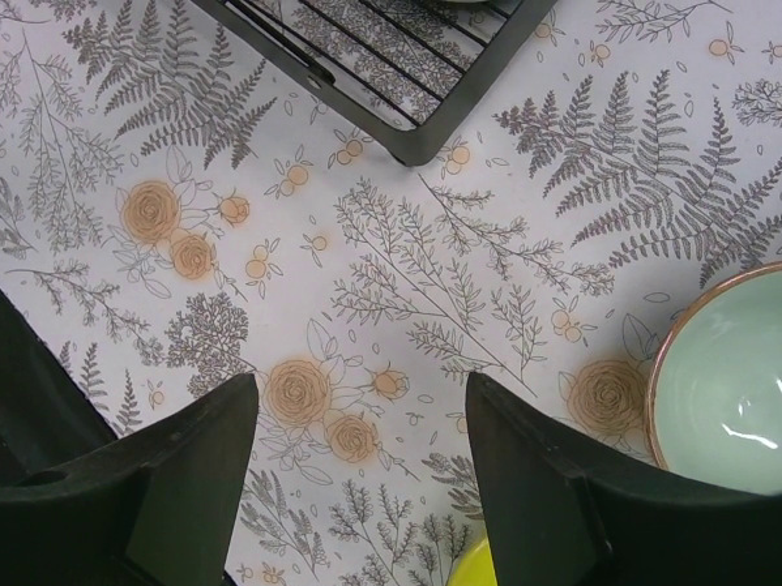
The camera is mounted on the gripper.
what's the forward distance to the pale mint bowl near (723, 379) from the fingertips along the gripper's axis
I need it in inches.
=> 2.0
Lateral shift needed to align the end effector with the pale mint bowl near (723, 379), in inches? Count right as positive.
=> +6.7
